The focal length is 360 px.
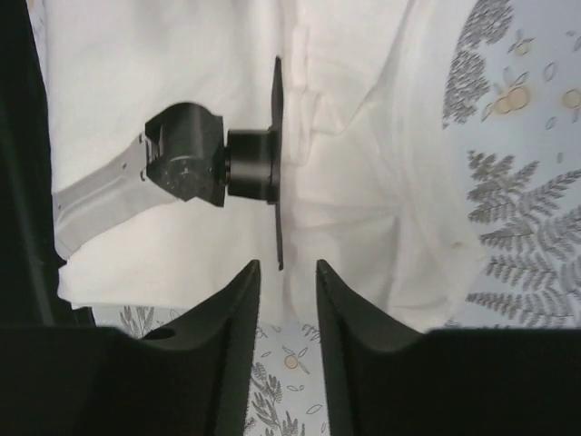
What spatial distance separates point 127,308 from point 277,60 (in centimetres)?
21.8

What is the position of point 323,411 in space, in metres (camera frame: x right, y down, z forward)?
(0.022, 0.127, 0.236)

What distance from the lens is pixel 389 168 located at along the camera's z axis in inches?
8.17

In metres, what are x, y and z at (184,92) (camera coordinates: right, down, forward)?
(-0.065, -0.080, 0.218)

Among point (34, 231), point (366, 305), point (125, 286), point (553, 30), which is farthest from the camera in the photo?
point (34, 231)

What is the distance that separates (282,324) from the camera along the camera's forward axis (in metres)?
0.240

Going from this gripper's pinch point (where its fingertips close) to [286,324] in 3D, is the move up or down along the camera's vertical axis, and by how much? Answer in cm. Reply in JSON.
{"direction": "down", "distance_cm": 5.0}

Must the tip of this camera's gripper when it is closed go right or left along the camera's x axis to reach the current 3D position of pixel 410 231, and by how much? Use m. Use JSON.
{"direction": "right", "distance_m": 0.071}

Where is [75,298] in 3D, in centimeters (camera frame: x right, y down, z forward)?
(-14.4, 5.1, 23.7)

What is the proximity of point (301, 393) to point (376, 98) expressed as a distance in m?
0.195

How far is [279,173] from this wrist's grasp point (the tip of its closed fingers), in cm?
7.3

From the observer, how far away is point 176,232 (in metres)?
0.229

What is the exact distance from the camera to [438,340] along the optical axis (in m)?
0.033

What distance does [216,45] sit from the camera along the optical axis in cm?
22.5

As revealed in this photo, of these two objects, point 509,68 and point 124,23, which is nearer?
point 509,68

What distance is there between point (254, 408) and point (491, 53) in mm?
267

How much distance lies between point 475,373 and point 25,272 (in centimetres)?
38.3

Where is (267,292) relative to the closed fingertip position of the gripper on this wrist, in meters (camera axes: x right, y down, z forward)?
(-0.014, 0.029, 0.092)

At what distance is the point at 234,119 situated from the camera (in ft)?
0.677

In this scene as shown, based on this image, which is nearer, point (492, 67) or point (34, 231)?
point (492, 67)

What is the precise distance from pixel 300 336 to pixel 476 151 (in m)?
0.155

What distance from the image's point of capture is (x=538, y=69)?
0.179 metres

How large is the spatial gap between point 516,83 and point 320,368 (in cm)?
20.2

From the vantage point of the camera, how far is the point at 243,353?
0.094m

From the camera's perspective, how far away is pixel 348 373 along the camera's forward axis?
6.1 centimetres

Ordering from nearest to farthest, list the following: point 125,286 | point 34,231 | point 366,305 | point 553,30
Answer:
1. point 366,305
2. point 553,30
3. point 125,286
4. point 34,231

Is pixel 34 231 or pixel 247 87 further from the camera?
pixel 34 231
